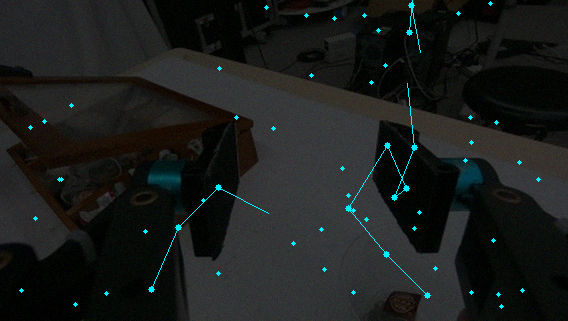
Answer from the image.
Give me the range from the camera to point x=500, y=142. 35.6 cm
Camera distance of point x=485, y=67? 142.6 cm
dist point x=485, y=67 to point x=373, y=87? 53.7 cm
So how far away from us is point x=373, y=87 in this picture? 160.0 cm
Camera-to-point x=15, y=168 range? 43.2 cm
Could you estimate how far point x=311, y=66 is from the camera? 209.9 cm
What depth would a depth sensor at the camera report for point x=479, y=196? 7.2 cm
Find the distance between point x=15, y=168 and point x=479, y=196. 57.6 cm
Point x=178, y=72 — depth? 60.9 cm
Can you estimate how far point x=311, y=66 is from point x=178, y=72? 162.5 cm
